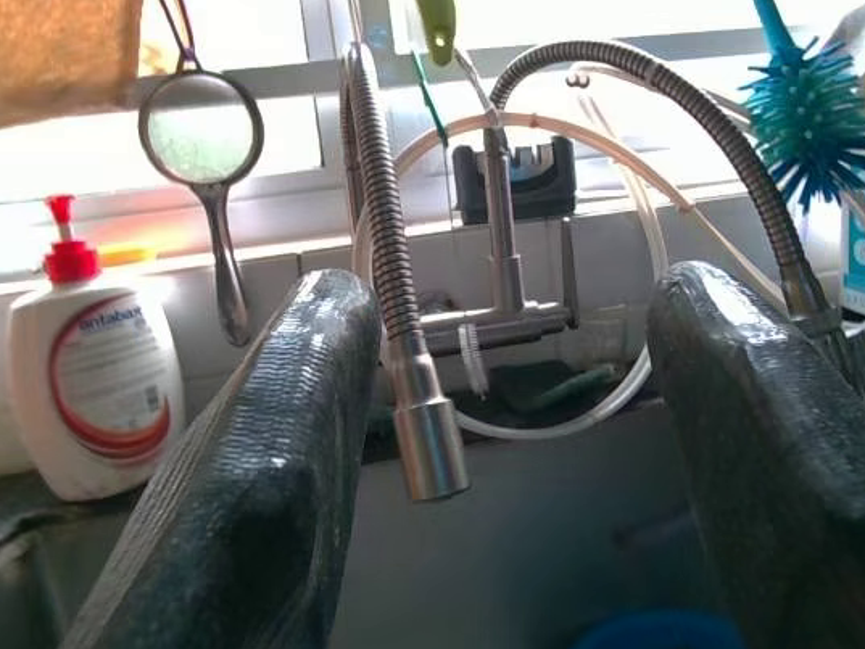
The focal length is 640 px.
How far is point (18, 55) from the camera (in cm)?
40.9
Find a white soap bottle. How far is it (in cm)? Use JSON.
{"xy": [95, 395], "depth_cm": 38.5}
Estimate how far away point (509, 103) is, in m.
0.422
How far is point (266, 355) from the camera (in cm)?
7.1
